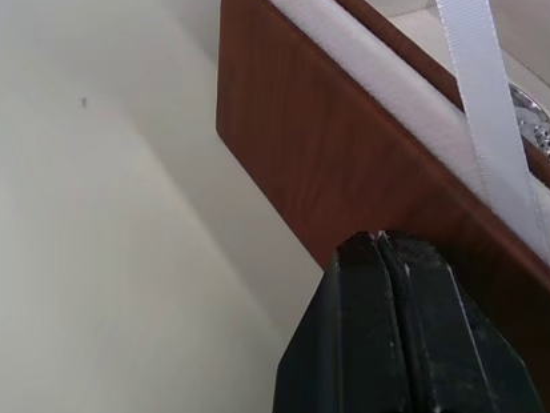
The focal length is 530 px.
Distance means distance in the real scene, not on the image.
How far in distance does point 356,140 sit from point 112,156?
0.078m

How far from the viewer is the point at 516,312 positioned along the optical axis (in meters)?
0.080

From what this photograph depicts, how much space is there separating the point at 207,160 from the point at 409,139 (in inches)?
3.03

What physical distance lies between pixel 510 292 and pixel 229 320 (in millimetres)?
66

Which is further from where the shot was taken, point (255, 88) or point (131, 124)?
point (131, 124)

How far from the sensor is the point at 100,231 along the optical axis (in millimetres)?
135

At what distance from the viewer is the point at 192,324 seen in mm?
122

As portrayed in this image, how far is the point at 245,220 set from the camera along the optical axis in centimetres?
14.1

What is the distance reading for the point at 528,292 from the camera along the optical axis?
0.076m

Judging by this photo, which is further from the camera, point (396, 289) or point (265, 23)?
point (265, 23)

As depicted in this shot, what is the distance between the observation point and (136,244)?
13.3cm

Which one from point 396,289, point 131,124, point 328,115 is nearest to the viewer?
point 396,289

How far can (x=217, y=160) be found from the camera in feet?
0.504

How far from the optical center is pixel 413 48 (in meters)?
0.090

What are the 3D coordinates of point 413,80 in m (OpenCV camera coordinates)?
(0.024, -0.022, 0.088)

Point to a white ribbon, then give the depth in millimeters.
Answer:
(470, 53), 74 millimeters

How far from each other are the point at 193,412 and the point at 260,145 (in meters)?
0.063

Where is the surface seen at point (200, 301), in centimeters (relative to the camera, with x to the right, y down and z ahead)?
(-1.7, 2.2, 12.5)
